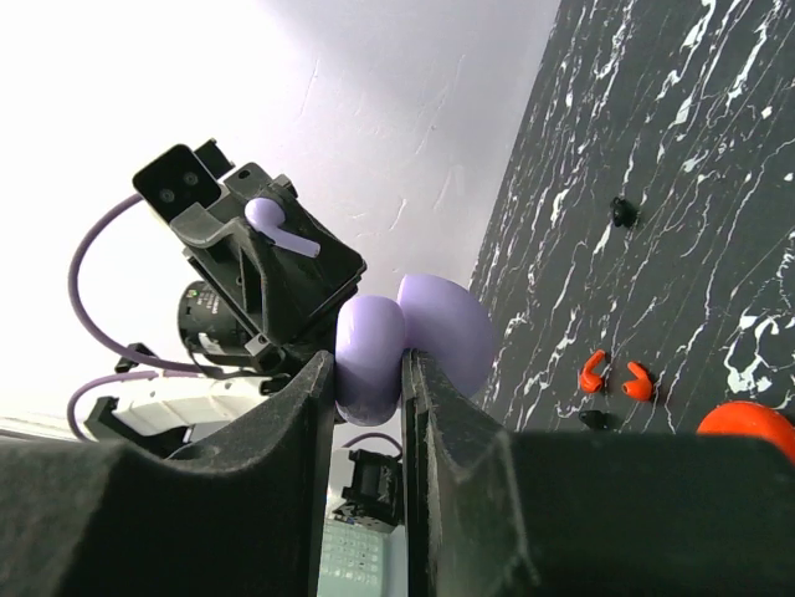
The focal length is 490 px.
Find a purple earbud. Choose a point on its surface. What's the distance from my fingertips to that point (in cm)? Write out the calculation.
Where the fingertips would meet: pixel (371, 358), depth ≈ 14.9 cm
Purple earbud: pixel (263, 212), depth ≈ 18.6 cm
Forward = object depth - fingertip depth = 18.6 - 14.9 = 3.7 cm
Right of the fingertips ≈ -4.3 cm
Down from the fingertips ≈ -5.1 cm
Distance = sqrt(forward^2 + right^2 + down^2) = sqrt(3.7^2 + (-4.3)^2 + (-5.1)^2) = 7.6 cm
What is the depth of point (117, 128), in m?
0.749
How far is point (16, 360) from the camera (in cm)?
88.3
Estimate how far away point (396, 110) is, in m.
0.750
